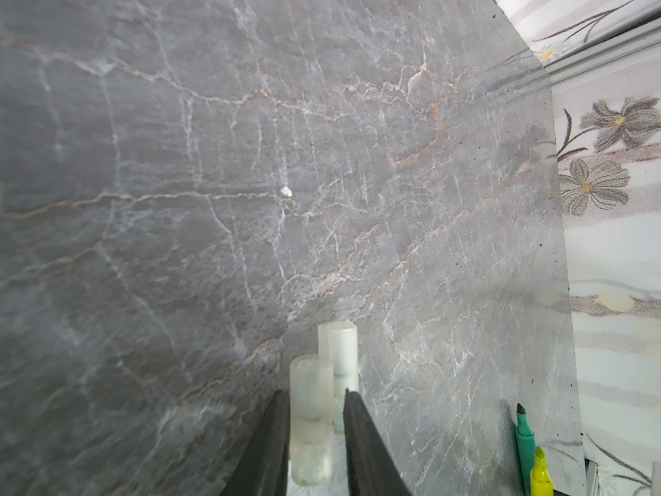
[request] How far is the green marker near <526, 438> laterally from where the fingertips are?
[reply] right: 20 cm
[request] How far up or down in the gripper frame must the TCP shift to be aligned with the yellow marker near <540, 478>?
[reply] down: 19 cm
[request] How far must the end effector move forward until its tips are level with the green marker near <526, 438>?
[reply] 9 cm
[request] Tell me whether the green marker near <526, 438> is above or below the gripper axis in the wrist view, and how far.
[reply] down: 17 cm
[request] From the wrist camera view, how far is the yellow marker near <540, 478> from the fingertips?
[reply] 28 cm
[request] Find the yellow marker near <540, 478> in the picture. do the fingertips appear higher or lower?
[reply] higher
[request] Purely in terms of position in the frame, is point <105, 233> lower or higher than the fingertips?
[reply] higher
